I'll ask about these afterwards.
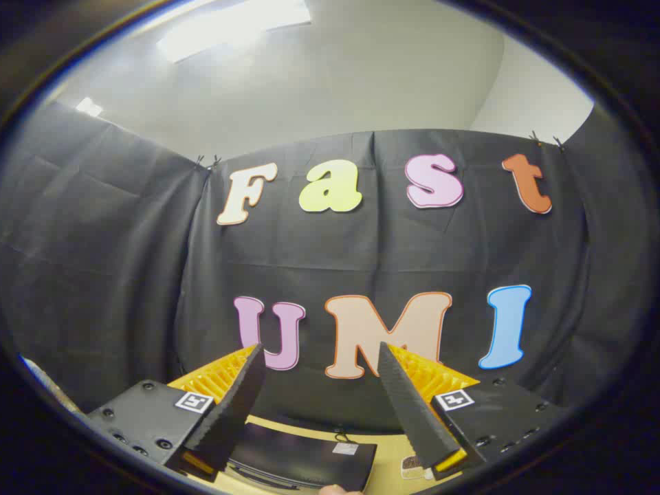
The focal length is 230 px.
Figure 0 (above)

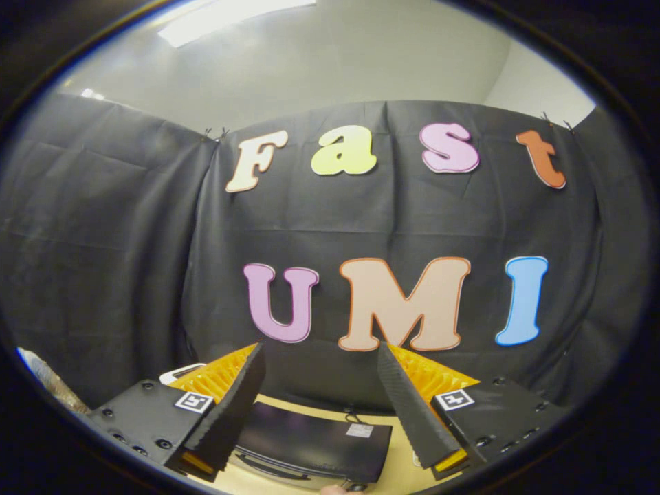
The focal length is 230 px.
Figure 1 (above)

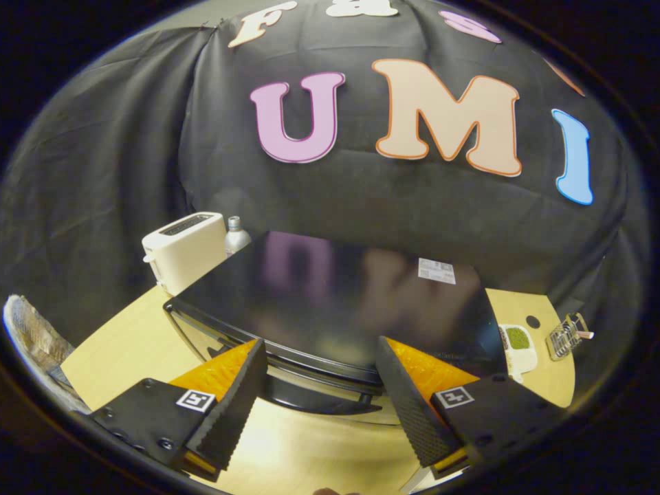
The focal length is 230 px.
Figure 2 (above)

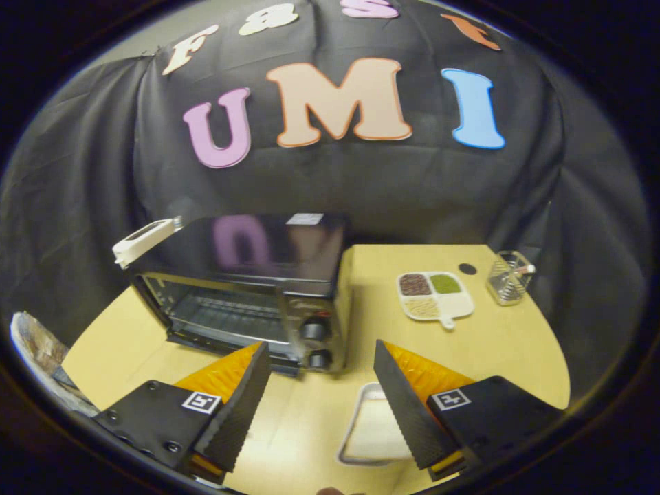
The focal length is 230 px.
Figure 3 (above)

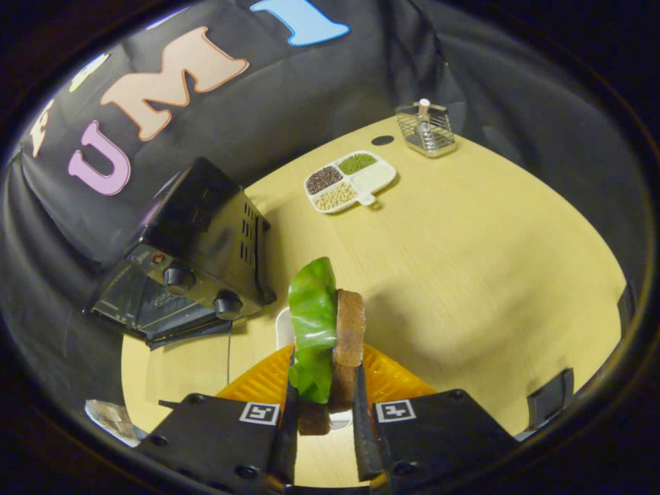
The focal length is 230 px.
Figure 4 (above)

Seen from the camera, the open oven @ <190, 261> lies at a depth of 18.8 centimeters.
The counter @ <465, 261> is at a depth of 21.6 centimeters.
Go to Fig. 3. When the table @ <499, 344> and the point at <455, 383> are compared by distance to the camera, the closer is the point at <455, 383>.
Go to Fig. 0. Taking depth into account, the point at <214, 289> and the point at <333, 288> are 49.2 centimeters apart.
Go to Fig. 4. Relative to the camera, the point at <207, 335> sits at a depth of 28.9 centimeters.
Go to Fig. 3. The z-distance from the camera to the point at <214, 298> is 37.5 centimeters.
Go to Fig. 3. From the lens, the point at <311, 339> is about 20.1 centimeters away.
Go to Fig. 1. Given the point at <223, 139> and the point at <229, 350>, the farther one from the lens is the point at <223, 139>.
